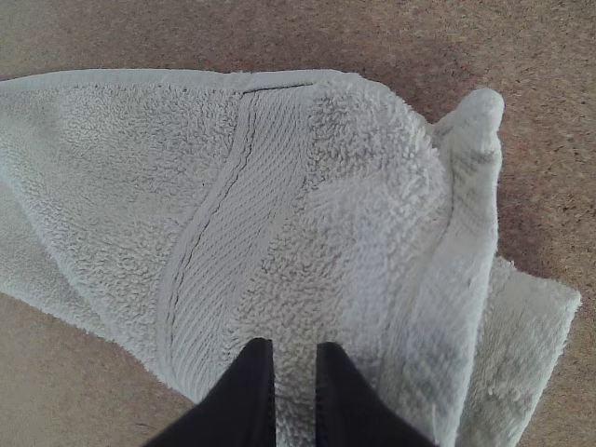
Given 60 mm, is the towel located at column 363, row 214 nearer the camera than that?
nope
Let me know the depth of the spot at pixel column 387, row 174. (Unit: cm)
12.9 cm
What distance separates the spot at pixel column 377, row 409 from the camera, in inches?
2.4 in
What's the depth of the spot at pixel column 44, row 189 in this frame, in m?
0.192 m
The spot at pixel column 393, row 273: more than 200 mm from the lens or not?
nope
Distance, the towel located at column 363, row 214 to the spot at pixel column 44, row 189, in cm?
14.1 cm
